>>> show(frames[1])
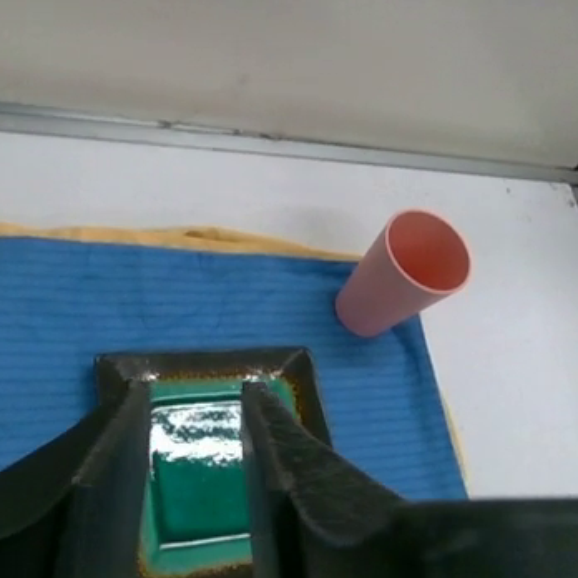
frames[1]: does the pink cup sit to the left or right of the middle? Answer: right
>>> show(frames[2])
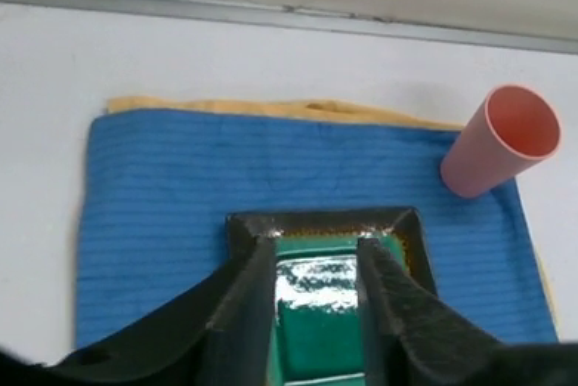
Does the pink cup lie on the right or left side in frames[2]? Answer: right
